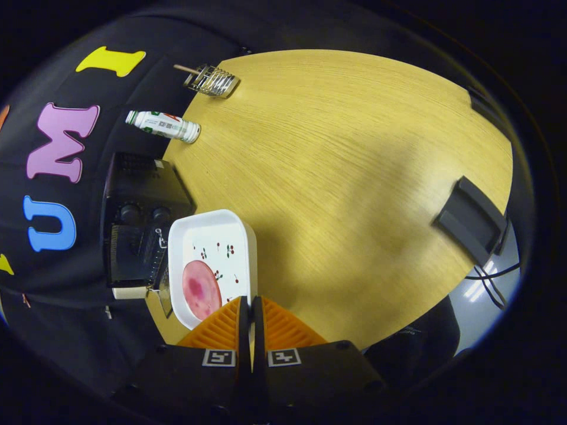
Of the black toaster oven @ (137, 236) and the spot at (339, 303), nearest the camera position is the spot at (339, 303).
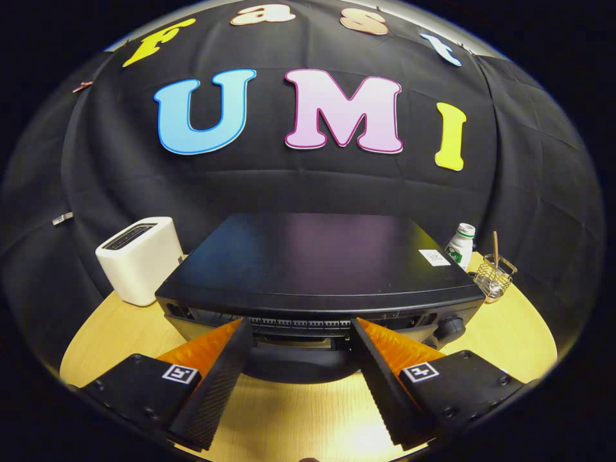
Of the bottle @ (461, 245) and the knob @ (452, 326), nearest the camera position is the knob.
